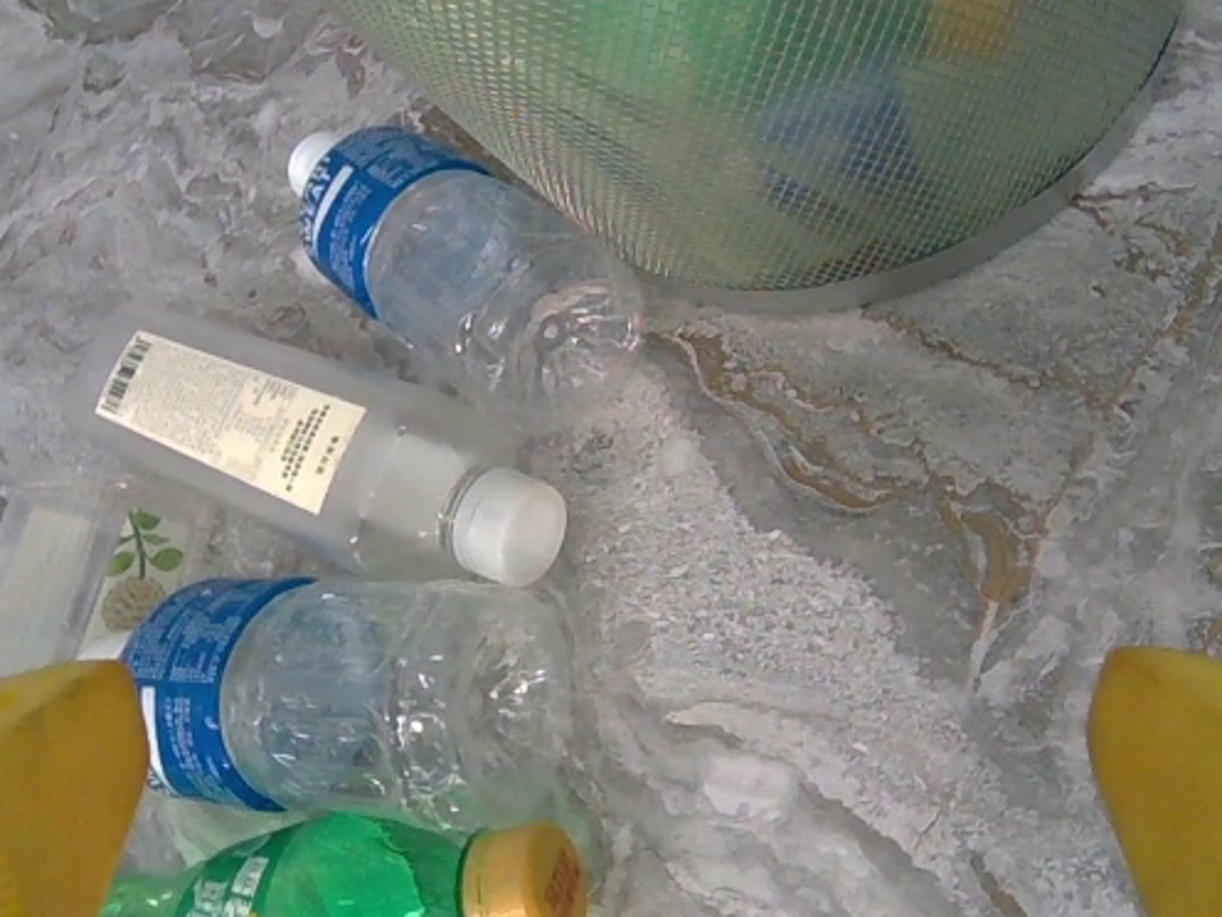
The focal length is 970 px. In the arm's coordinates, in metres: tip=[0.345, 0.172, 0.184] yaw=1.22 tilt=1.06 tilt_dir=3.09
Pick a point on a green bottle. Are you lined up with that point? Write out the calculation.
Green bottle: pixel (314, 888)
Going straight down, the gripper lands at: (953, 817)
Error right in the image ≈ -0.142 m
Error up in the image ≈ -0.011 m
Image right, in the arm's axes = (cos(yaw), sin(yaw)) = (cos(1.22), sin(1.22)) = (0.344, 0.939)
Image up, in the arm's axes = (-sin(yaw), cos(yaw)) = (-0.939, 0.344)
Move = error right × image right + error up × image up = -0.142 × (0.344, 0.939) + (-0.011) × (-0.939, 0.344) = (-0.039, -0.137) m
New position = tip + move = (0.345, 0.172) + (-0.039, -0.137) = (0.306, 0.035) m
Length of the move = √((-0.039)² + (-0.137)²) = 0.142 m
Lined up (within 0.02 m)? 0.142 ≥ 0.02, so no
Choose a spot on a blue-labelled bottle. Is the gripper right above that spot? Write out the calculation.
Blue-labelled bottle: pixel (437, 252)
Going straight down, the gripper lands at: (953, 817)
Error right in the image ≈ -0.110 m
Error up in the image ≈ 0.155 m
Image right, in the arm's axes = (cos(yaw), sin(yaw)) = (cos(1.22), sin(1.22)) = (0.344, 0.939)
Image up, in the arm's axes = (-sin(yaw), cos(yaw)) = (-0.939, 0.344)
Move = error right × image right + error up × image up = -0.110 × (0.344, 0.939) + 0.155 × (-0.939, 0.344) = (-0.183, -0.050) m
New position = tip + move = (0.345, 0.172) + (-0.183, -0.050) = (0.162, 0.122) m
Length of the move = √((-0.183)² + (-0.050)²) = 0.190 m
Lined up (within 0.02 m)? 0.190 ≥ 0.02, so no
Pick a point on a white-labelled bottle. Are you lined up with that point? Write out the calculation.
White-labelled bottle: pixel (299, 449)
Going straight down, the gripper lands at: (953, 817)
Error right in the image ≈ -0.155 m
Error up in the image ≈ 0.101 m
Image right, in the arm's axes = (cos(yaw), sin(yaw)) = (cos(1.22), sin(1.22)) = (0.344, 0.939)
Image up, in the arm's axes = (-sin(yaw), cos(yaw)) = (-0.939, 0.344)
Move = error right × image right + error up × image up = -0.155 × (0.344, 0.939) + 0.101 × (-0.939, 0.344) = (-0.148, -0.111) m
New position = tip + move = (0.345, 0.172) + (-0.148, -0.111) = (0.197, 0.061) m
Length of the move = √((-0.148)² + (-0.111)²) = 0.185 m
Lined up (within 0.02 m)? 0.185 ≥ 0.02, so no
